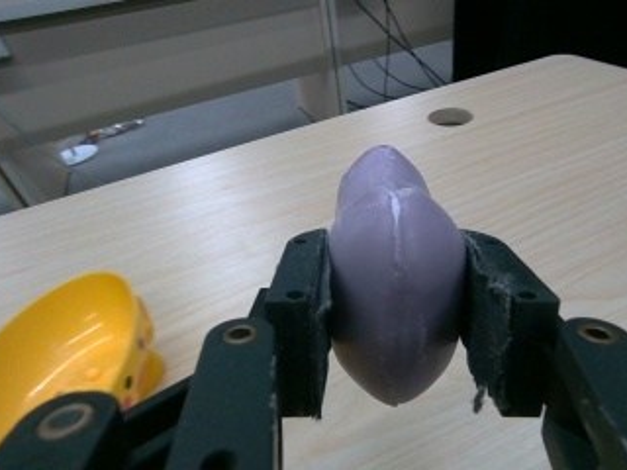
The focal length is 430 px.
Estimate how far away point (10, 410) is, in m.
0.20
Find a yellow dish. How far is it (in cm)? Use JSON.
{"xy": [71, 345], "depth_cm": 22.6}
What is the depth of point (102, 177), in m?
2.06
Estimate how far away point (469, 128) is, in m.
0.46
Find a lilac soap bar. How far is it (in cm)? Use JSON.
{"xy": [396, 247], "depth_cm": 8.2}
